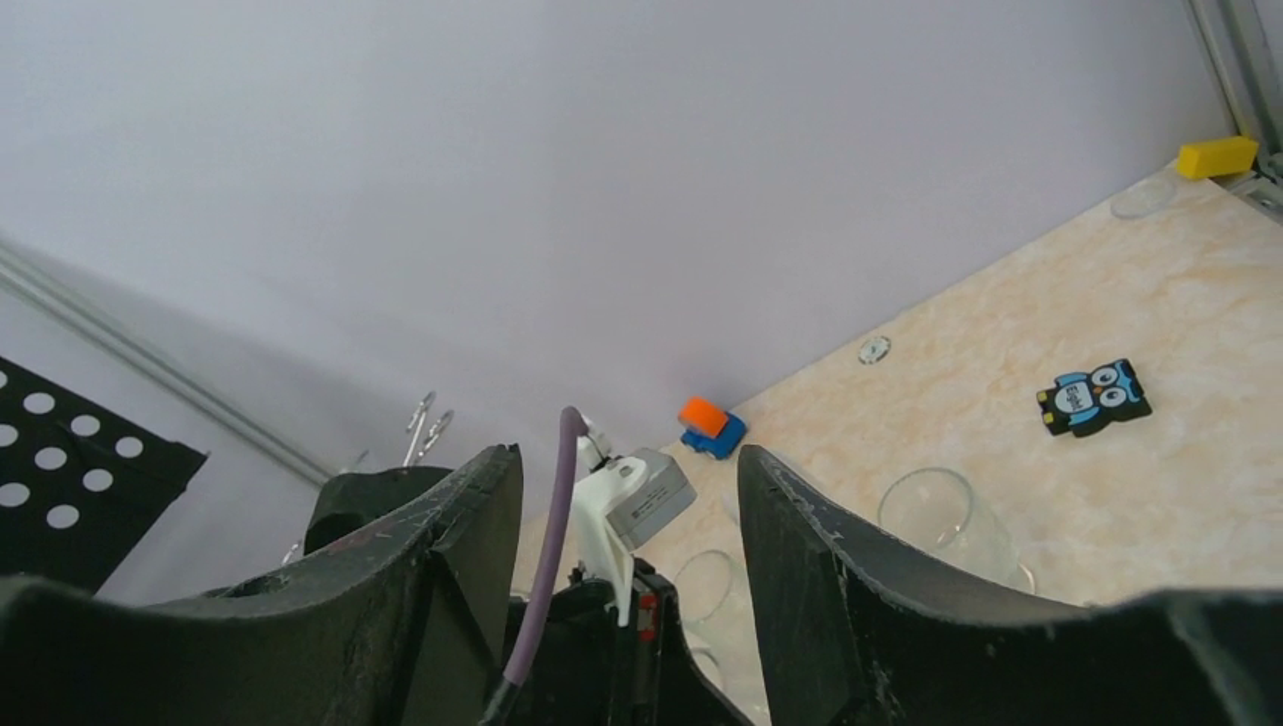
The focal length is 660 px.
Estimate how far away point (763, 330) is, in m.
0.813
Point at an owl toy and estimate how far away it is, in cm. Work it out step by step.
Position in the image: (1097, 397)
Endpoints: (1082, 373), (1101, 429)
Size in the image = √((1101 − 1082)² + (429 − 373)²) = 59 px
Physical size ≈ 4.9 cm
Distance = focal length × physical size / size in the image = 660 × 4.9 / 59 = 54.8 cm
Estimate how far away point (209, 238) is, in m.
0.821
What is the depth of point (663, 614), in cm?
29.4
